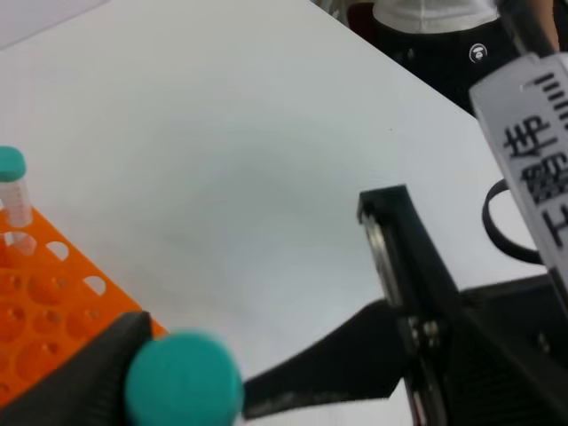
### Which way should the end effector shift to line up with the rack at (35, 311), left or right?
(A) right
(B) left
(B)

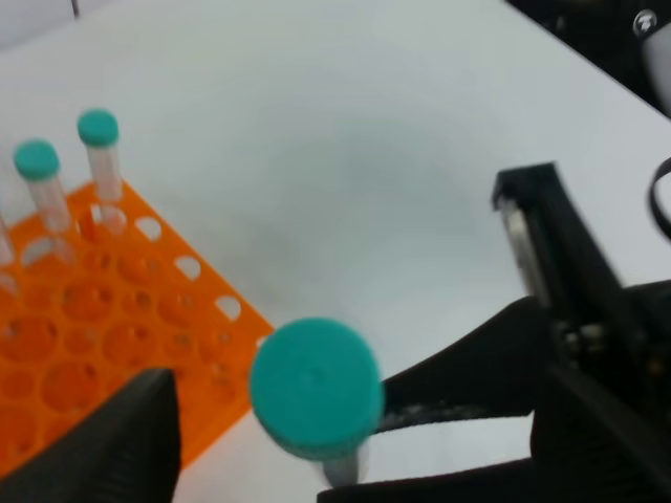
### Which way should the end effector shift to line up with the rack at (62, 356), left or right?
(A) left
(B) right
(A)

